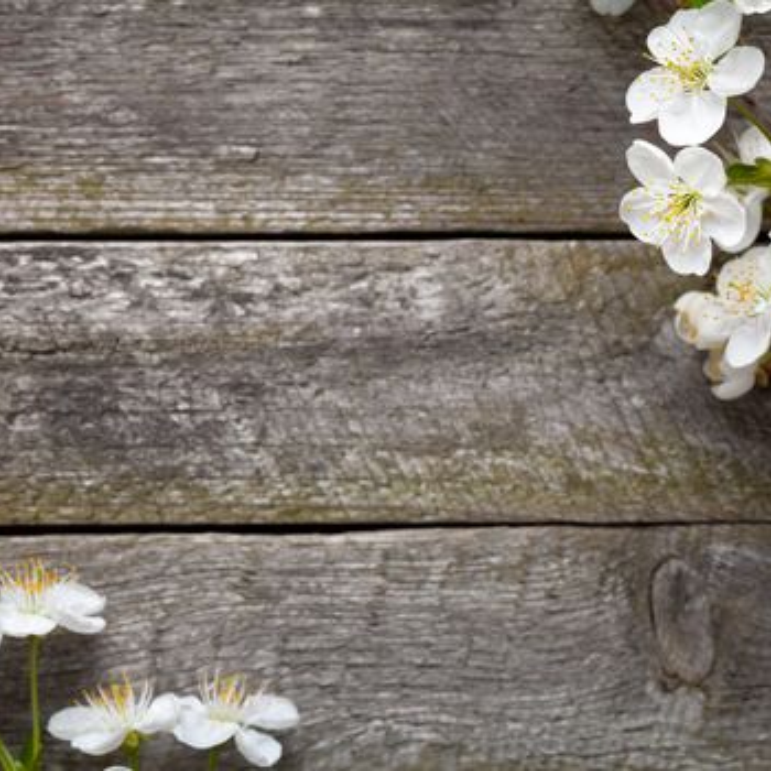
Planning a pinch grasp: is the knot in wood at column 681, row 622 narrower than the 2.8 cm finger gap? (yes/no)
yes

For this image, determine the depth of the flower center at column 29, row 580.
51 cm

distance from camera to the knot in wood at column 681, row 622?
52 cm

